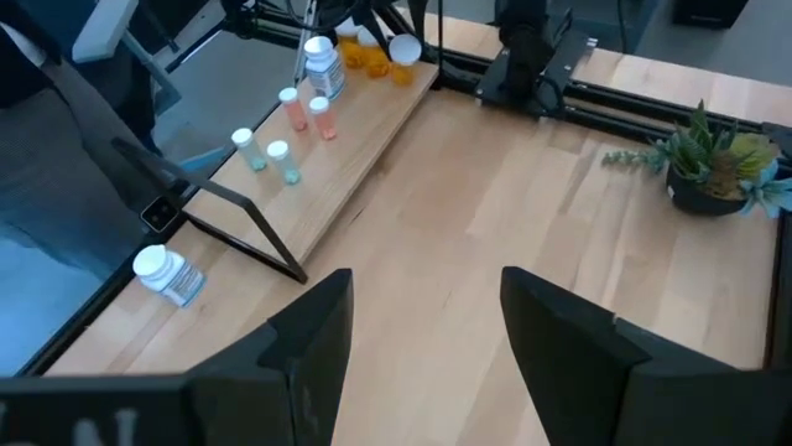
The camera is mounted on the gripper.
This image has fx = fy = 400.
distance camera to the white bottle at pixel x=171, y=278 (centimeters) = 47
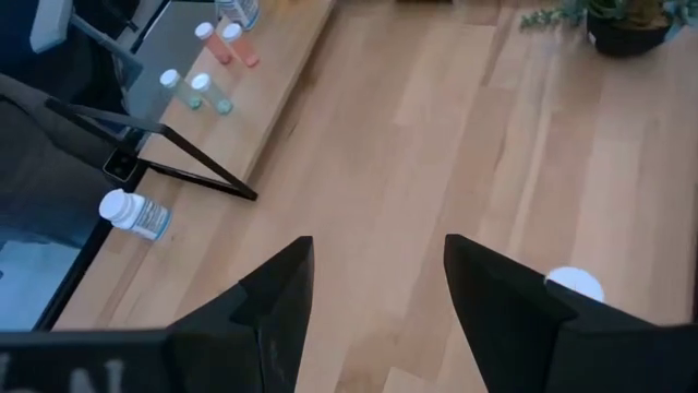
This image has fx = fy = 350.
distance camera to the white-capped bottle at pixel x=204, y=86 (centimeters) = 46
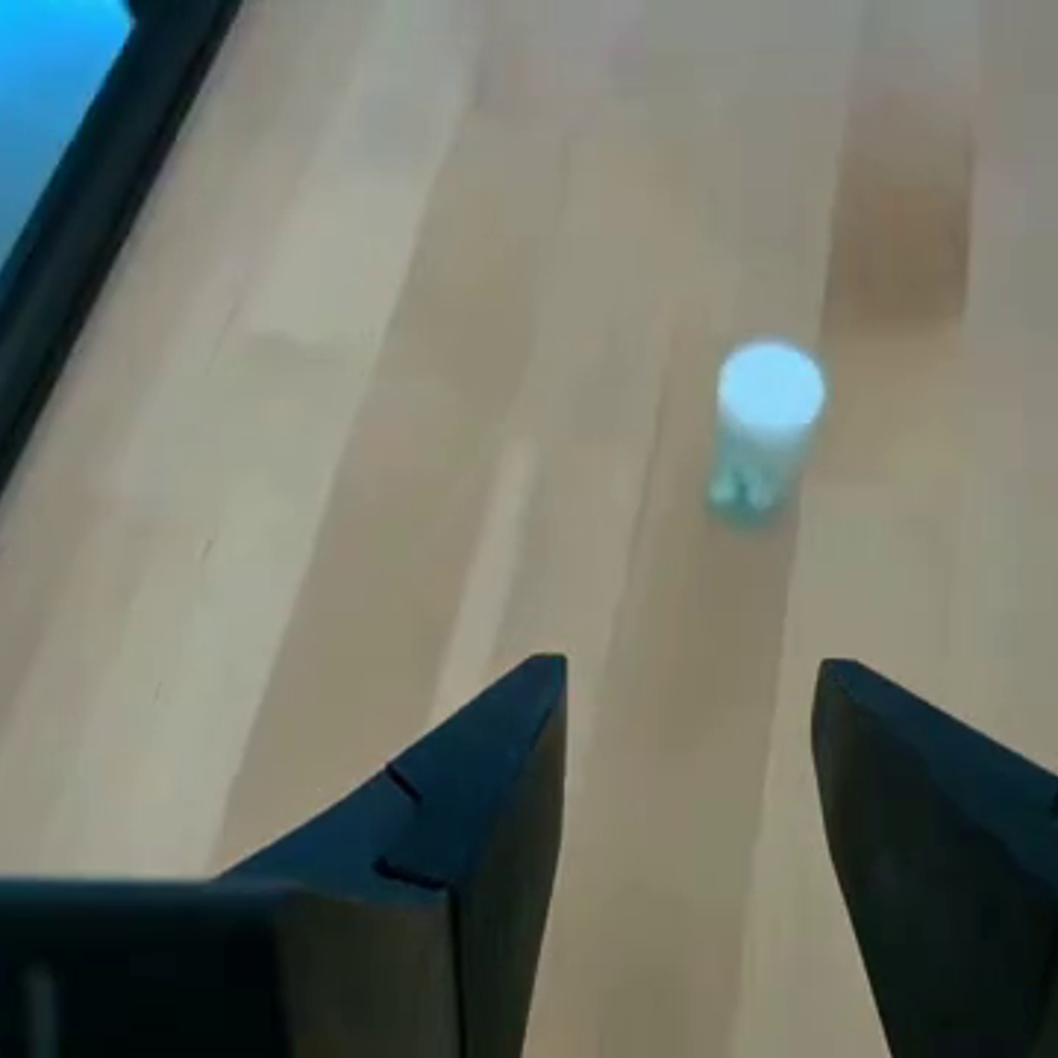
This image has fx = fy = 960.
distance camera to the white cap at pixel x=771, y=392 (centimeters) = 24
